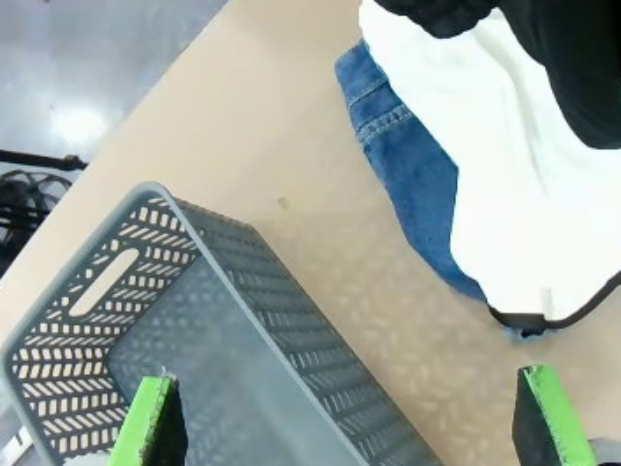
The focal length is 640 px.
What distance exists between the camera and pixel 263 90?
545 mm

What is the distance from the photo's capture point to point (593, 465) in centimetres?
10.1

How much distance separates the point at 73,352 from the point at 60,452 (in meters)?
0.104

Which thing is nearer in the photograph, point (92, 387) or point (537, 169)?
point (537, 169)

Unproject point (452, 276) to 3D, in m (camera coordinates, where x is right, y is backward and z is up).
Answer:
(0.095, -0.421, -0.030)

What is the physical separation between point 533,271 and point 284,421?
0.796 ft

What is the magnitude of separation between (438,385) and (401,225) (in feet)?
0.403

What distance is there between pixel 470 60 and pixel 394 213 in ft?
0.437

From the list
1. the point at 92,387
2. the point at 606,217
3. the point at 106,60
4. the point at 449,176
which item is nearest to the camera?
the point at 606,217

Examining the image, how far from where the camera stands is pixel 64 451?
0.464m

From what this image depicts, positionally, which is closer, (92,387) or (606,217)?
(606,217)

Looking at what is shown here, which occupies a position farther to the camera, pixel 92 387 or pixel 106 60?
pixel 106 60

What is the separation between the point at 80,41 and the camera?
1886 mm

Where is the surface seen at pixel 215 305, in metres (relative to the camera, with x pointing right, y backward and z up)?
(-0.081, -0.536, -0.062)

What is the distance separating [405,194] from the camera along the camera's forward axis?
1.464ft

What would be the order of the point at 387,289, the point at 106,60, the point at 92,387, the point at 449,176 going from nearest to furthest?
the point at 449,176, the point at 387,289, the point at 92,387, the point at 106,60

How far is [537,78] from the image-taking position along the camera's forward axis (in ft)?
1.260

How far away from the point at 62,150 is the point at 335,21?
1.551 meters

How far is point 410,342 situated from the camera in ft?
1.539

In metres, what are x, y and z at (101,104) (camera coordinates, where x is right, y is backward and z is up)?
(-0.628, -1.806, 0.375)

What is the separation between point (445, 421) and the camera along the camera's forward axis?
45.2 centimetres

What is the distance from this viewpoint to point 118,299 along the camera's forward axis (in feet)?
1.718

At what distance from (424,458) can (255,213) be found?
0.792 feet
